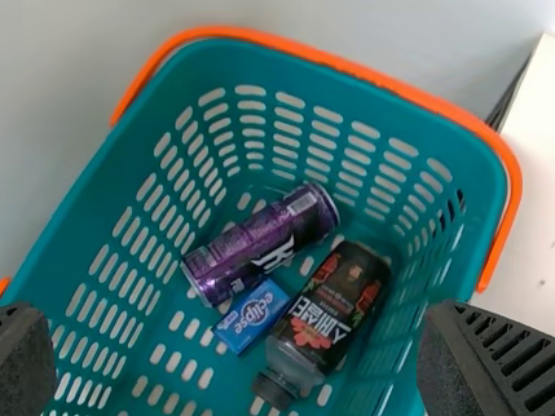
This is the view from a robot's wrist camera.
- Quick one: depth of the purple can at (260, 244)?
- roughly 18.3 in
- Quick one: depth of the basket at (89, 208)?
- roughly 13.4 in
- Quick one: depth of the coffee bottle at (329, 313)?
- roughly 17.1 in
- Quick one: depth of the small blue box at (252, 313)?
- roughly 18.9 in
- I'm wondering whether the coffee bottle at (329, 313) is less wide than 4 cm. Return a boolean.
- false
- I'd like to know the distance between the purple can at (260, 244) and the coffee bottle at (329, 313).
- roughly 3.5 in
